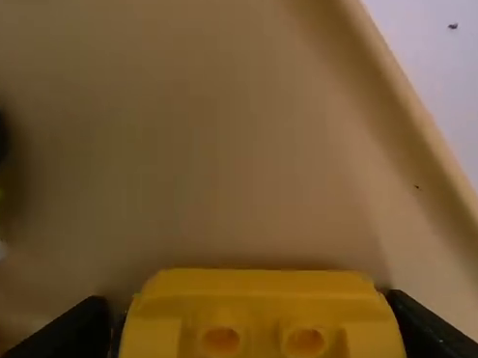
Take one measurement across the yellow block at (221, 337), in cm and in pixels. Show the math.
Physical size ≈ 5.2 cm
Endpoints: (122, 337), (400, 337)
Apparent size = 400 - 122 = 278 px
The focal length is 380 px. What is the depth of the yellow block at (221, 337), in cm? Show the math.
Depth = focal length * physical size / apparent size = 380 * 5.2 / 278 = 7.1 cm
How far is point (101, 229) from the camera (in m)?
0.092
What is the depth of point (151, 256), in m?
0.094
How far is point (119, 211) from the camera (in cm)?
9.0
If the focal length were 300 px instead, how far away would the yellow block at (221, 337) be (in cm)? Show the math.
Depth = focal length * physical size / apparent size = 300 * 5.2 / 278 = 5.6 cm
